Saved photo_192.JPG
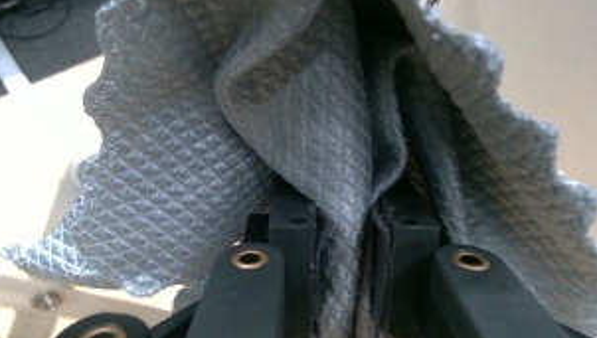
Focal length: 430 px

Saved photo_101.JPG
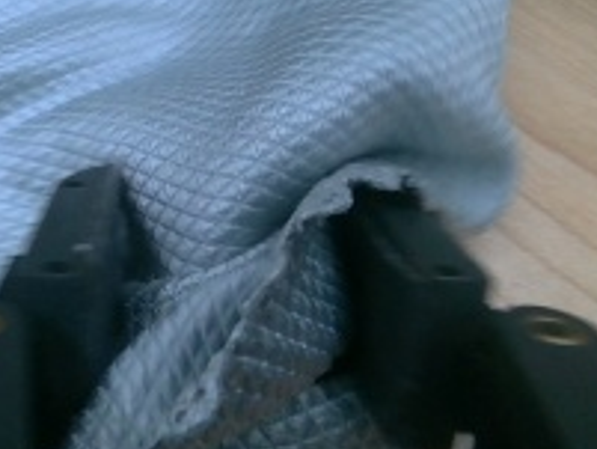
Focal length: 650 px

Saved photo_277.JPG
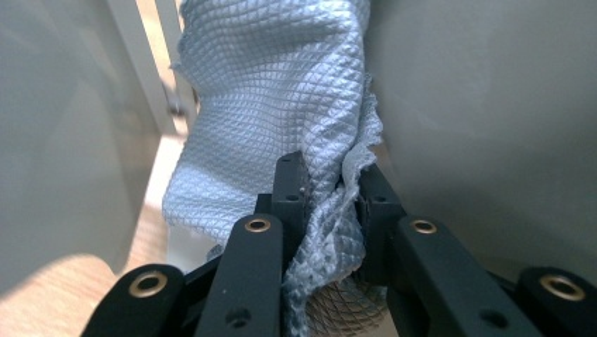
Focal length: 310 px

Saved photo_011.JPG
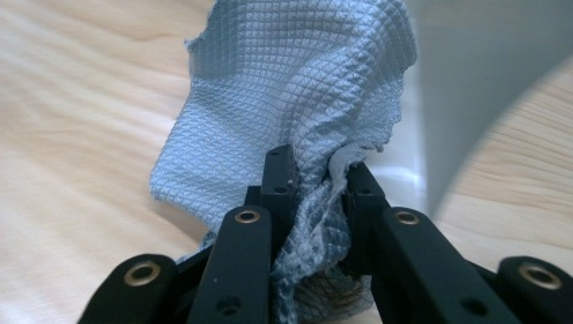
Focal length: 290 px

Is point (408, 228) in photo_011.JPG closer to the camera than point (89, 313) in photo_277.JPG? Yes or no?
Yes

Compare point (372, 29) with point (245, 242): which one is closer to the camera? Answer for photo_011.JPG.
Point (245, 242)

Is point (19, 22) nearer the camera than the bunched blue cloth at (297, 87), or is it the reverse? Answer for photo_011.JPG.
The bunched blue cloth at (297, 87)

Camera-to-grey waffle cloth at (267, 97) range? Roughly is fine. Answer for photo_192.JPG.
8 cm

